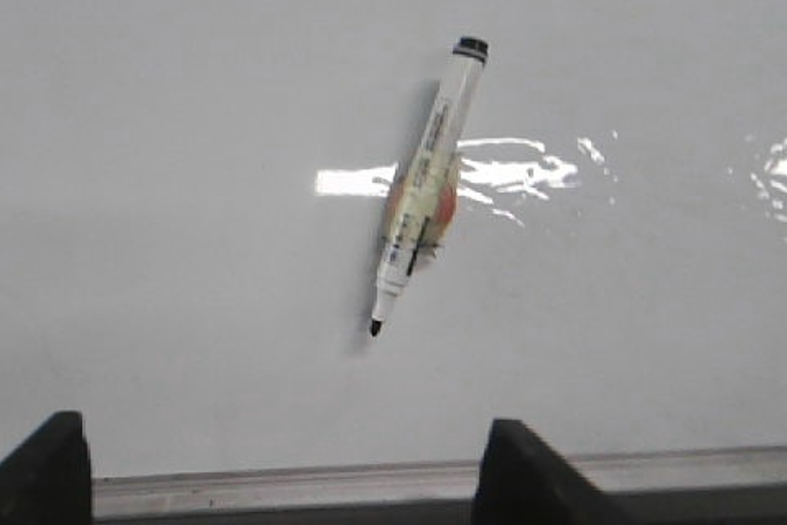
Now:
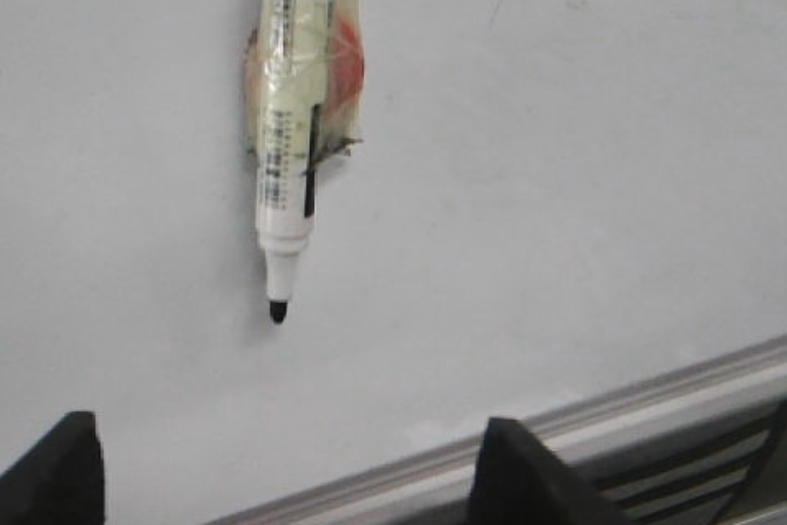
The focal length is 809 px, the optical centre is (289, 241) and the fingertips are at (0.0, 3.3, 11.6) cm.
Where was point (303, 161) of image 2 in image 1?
[413, 243]
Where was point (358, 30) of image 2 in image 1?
[455, 192]
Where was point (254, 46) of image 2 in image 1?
[401, 184]
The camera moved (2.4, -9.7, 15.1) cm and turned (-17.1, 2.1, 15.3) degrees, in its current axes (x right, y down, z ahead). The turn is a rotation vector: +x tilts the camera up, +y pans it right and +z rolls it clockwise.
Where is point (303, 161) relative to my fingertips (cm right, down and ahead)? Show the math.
Same point in image 1: (413, 243)
Lens distortion: small
Without the rotation = (413, 243) rotated by (17.1, -2.1, -15.3) degrees = (351, -33)
Shift in y = -33 - 161 = -194 px
Pixels from centre = -33 - 241 = -274 px
Depth = (focal length · move down - pixels from centre · move ahead) / shift = (809 · (-9.7) - (-274) · 15.1) / (-194) = (-7847.3 - (-4137.4)) / (-194) = -3709.9 / (-194) = 19.1 cm
Right of the camera = (x - centre x) · depth / focal length = (303 - 289) · 19.1 / 809 = 0.3 cm
Down from the camera = (y - centre y) · depth / focal length = (161 - 241) · 19.1 / 809 = -1.9 cm
From the fingertips = (right, down, depth) - fingertips = (0.3, -1.9, 19.1) - (0.0, 3.3, 11.6) = (0.3, -5.2, 7.5) cm
Is that point where the fingertips would close? no
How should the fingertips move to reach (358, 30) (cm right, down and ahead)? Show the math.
Same point in image 1: (455, 192)
Lens distortion: small
Without the rotation = (455, 192) rotated by (17.1, -2.1, -15.3) degrees = (382, -101)
Shift in y = -101 - 30 = -131 px
Pixels from centre = -101 - 241 = -342 px
Depth = (focal length · move down - pixels from centre · move ahead) / shift = (809 · (-9.7) - (-342) · 15.1) / (-131) = (-7847.3 - (-5164.2)) / (-131) = -2683.1 / (-131) = 20.5 cm
Right of the camera = (x - centre x) · depth / focal length = (358 - 289) · 20.5 / 809 = 1.7 cm
Down from the camera = (y - centre y) · depth / focal length = (30 - 241) · 20.5 / 809 = -5.3 cm
From the fingertips = (right, down, depth) - fingertips = (1.7, -5.3, 20.5) - (0.0, 3.3, 11.6) = (1.7, -8.6, 8.9) cm
Is that point where the fingertips would close? no
